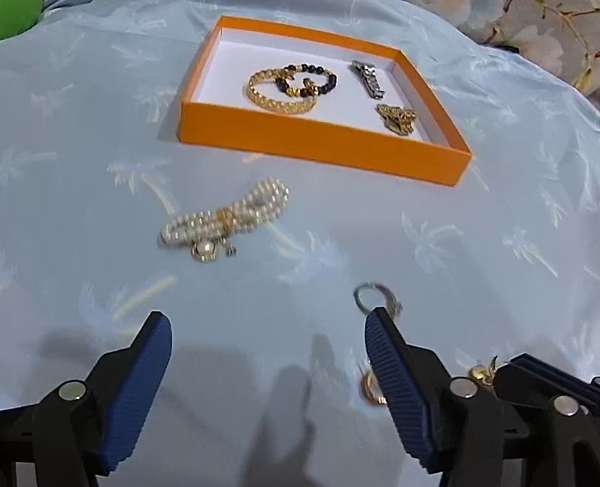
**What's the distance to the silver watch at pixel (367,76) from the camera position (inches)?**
13.8 in

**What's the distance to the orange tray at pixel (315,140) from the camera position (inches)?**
9.3 in

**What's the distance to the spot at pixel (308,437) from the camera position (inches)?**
5.2 in

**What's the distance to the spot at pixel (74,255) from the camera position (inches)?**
6.1 in

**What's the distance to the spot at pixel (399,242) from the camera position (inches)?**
8.5 in

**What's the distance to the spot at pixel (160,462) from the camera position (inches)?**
4.4 in

